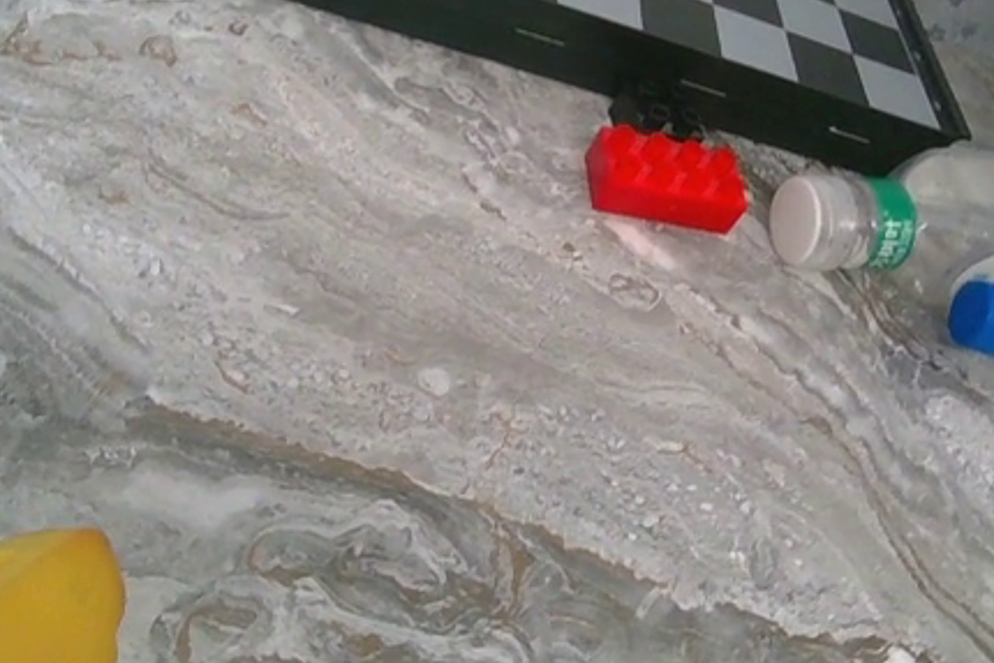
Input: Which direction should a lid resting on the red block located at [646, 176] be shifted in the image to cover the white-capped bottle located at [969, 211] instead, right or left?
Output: right
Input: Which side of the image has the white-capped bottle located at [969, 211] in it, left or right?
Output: right
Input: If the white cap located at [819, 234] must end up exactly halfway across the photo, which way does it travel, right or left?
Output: left
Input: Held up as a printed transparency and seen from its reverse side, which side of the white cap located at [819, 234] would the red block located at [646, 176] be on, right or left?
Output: right
